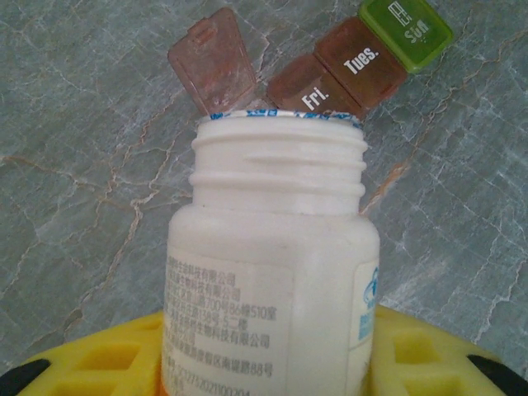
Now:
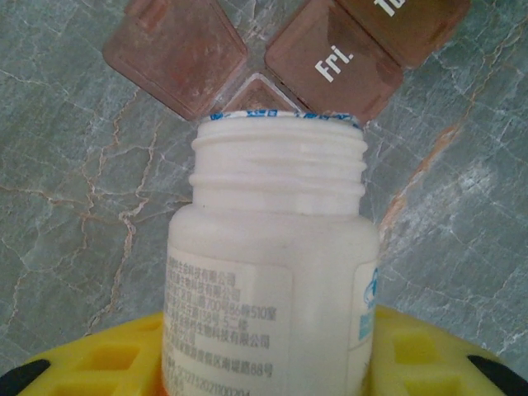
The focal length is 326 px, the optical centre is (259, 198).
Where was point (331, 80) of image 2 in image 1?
[312, 109]
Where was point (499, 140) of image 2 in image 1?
[437, 178]
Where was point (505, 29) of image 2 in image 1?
[435, 101]
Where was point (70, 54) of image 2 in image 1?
[121, 75]
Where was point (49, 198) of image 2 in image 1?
[76, 180]
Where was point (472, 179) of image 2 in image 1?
[418, 206]
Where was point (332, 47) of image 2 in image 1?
[314, 88]
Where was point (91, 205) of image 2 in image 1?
[110, 190]
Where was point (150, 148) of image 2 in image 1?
[168, 150]
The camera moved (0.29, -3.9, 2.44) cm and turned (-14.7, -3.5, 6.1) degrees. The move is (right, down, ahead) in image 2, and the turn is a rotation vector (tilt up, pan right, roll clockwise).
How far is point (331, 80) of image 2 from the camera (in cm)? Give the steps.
Match in image 1: (312, 109)
Lens distortion: small
Corrected for the turn = (312, 109) rotated by (14.7, 3.5, -6.1) degrees = (324, 1)
Parallax in y = 1 - 80 = -79 px
Pixels from centre = 1 - 198 = -197 px
Depth = (focal length * move down - pixels from centre * move ahead) / parallax = (326 * (-3.9) - (-197) * 2.44) / (-79) = (-1271.4 - (-480.68)) / (-79) = -790.72 / (-79) = 10.0 cm
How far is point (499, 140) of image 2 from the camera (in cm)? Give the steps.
Match in image 1: (437, 178)
Lens distortion: small
Corrected for the turn = (437, 178) rotated by (14.7, 3.5, -6.1) degrees = (467, 66)
Parallax in y = 66 - 140 = -74 px
Pixels from centre = 66 - 198 = -132 px
Depth = (focal length * move down - pixels from centre * move ahead) / parallax = (326 * (-3.9) - (-132) * 2.44) / (-74) = (-1271.4 - (-322.08)) / (-74) = -949.32 / (-74) = 12.8 cm
